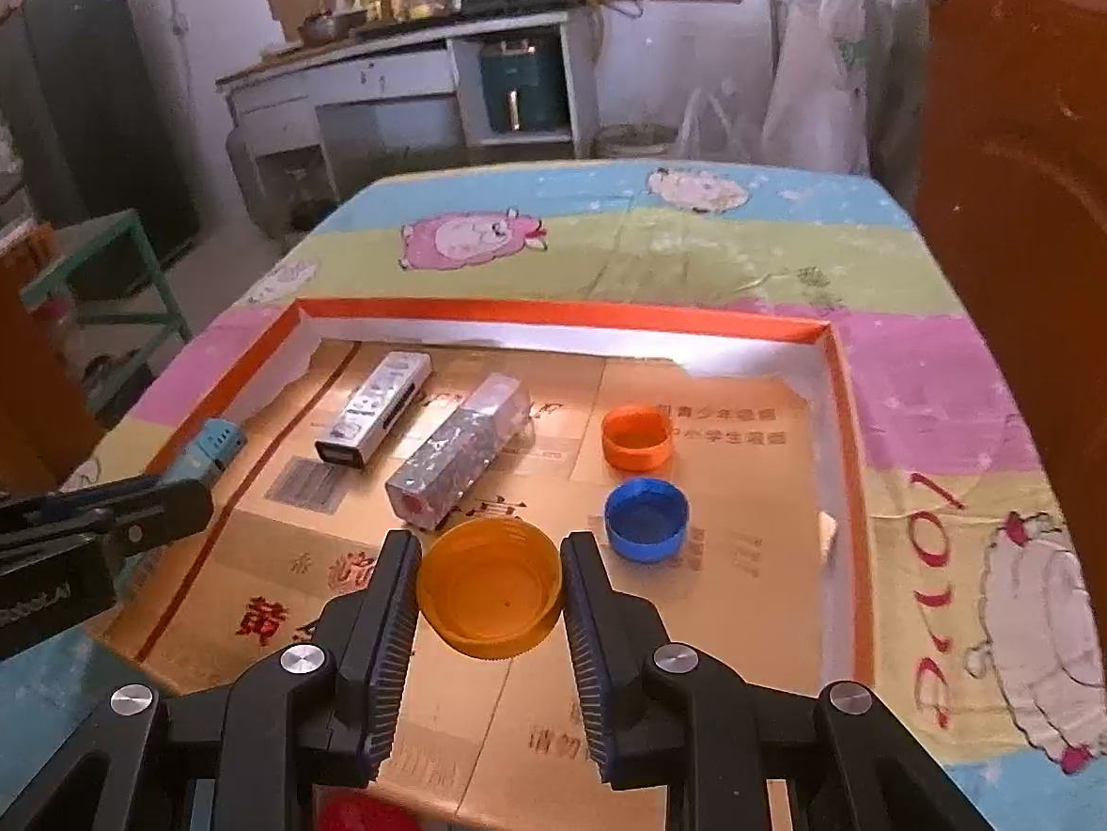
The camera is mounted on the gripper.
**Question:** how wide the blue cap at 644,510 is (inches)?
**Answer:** approx. 1.2 inches

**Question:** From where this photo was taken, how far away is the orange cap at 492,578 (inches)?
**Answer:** approx. 4.7 inches

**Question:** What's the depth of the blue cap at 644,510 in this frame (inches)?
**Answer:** approx. 8.0 inches

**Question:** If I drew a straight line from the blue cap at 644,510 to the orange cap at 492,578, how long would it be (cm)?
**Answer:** approx. 10.2 centimetres

